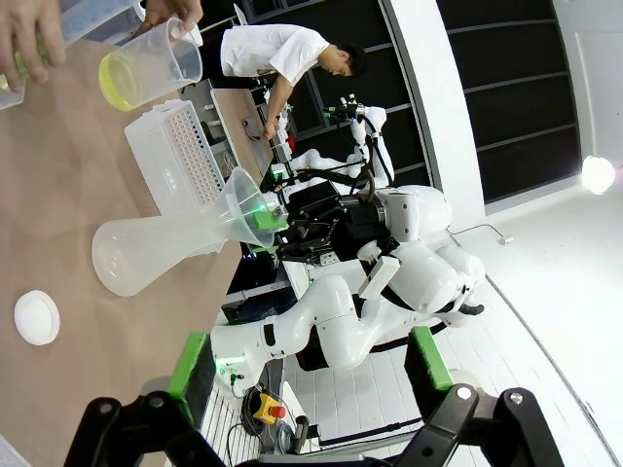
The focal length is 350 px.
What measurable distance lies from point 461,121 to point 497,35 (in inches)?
52.86

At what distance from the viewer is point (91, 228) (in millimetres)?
399

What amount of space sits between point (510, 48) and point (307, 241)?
485.4 cm

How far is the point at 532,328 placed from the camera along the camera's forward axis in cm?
267.9

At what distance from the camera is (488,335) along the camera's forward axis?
9.432ft

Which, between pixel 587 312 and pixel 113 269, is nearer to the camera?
pixel 113 269

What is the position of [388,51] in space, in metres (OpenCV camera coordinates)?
(1.035, -2.464, 4.065)

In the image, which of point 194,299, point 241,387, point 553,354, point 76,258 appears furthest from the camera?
point 553,354

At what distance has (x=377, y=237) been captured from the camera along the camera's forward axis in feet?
1.51

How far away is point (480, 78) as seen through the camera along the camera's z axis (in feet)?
12.65

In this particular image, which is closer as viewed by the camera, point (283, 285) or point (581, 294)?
point (283, 285)

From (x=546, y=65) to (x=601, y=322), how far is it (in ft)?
11.46

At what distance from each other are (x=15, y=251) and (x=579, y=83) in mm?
5626

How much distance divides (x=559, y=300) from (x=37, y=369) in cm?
371.1

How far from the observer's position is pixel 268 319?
3.002ft

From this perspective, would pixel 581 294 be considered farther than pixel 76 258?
Yes

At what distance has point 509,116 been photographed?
4.02 metres

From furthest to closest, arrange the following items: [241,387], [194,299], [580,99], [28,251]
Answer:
[580,99]
[241,387]
[194,299]
[28,251]

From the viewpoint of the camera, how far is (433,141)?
13.860 feet

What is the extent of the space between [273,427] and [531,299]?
303.4 centimetres

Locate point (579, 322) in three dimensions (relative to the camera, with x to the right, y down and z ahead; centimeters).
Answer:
(243.0, 74.3, 244.3)

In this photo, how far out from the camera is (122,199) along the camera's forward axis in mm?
489

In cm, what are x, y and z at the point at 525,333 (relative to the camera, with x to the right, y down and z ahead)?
(194.2, 84.0, 268.5)
